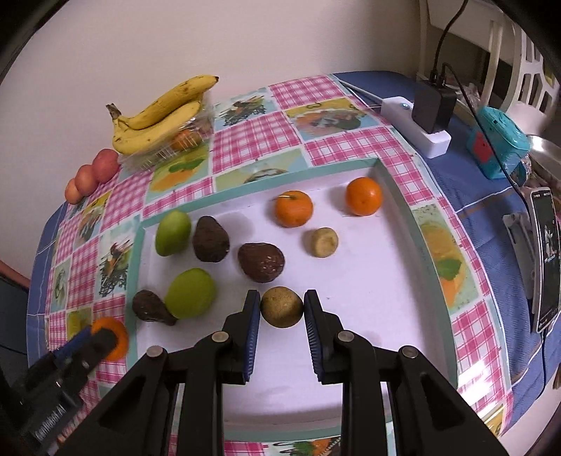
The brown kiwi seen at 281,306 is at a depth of 11.7 cm.
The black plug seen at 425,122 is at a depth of 19.6 cm.
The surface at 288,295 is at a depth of 12.2 cm.
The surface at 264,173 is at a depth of 24.7 cm.
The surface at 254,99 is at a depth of 35.3 cm.
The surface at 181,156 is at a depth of 31.6 cm.
